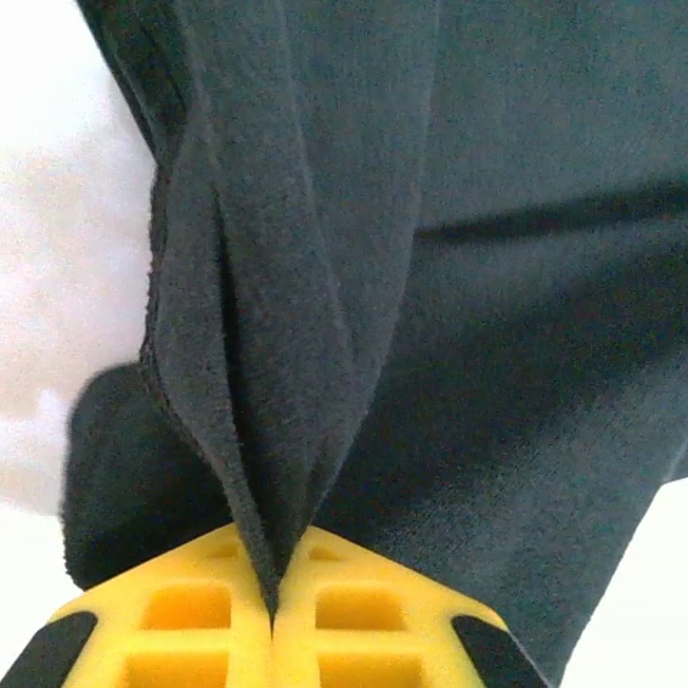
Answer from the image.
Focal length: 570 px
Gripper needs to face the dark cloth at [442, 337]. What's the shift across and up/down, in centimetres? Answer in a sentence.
Depth aside, aligning with the dark cloth at [442, 337] needs a move of 3.9 cm to the right and 1.7 cm up.
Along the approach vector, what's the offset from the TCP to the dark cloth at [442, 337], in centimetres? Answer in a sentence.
Along the gripper's pointing direction, the dark cloth at [442, 337] lies ahead of the fingertips by 4.8 cm.
